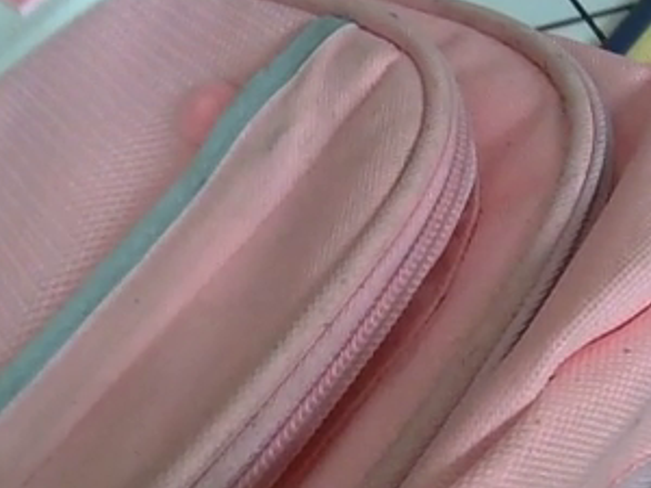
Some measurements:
[request] What's the range from the camera to the surface at (552,417)? [mm]
[reply] 100 millimetres
[request] Tell me the distance between the camera and the surface at (155,452). [mm]
[reply] 124 millimetres
[request] How far from the camera would you say the surface at (244,408) is? [mm]
[reply] 120 millimetres
[request] Distance of the surface at (361,402) from camera < 60 millimetres? (yes/no)
[reply] no
